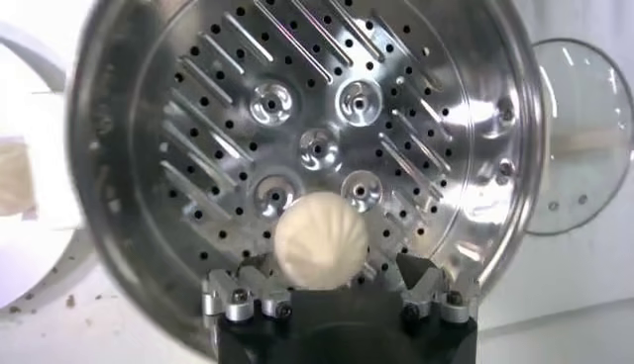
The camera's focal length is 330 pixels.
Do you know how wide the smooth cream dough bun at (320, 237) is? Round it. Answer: 0.07 metres
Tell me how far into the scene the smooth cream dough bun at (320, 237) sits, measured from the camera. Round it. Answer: 0.24 metres
